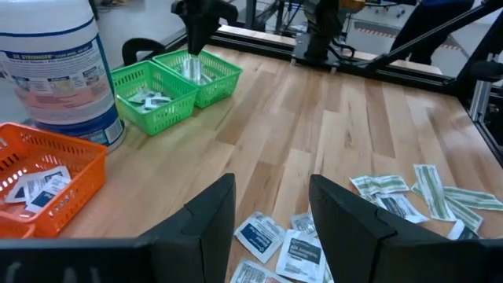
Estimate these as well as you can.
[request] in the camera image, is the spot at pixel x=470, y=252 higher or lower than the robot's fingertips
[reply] lower
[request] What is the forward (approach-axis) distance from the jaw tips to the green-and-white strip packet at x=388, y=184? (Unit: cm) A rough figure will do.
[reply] about 24 cm
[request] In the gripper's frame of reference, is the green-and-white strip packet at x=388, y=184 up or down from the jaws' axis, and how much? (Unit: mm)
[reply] 134 mm down
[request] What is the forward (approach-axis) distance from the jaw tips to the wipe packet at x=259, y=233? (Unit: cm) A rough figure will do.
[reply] about 15 cm
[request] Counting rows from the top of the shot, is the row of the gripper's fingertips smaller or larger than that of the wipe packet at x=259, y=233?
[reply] smaller
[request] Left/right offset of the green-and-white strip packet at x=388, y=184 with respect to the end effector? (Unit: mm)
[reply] 195 mm right
